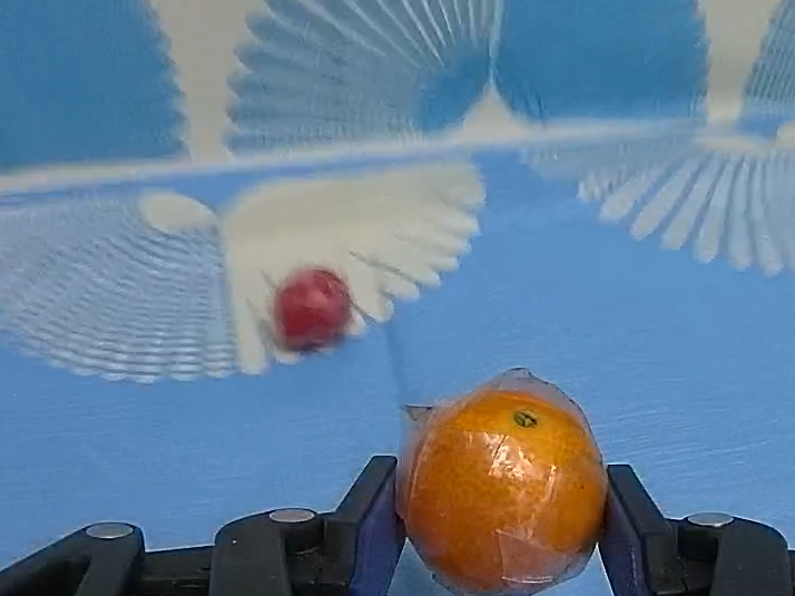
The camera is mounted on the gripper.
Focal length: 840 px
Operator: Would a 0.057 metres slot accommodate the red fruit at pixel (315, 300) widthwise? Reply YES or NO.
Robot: YES
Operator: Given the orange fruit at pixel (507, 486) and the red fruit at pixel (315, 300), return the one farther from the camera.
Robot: The red fruit
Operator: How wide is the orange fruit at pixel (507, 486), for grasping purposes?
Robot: 0.033 metres
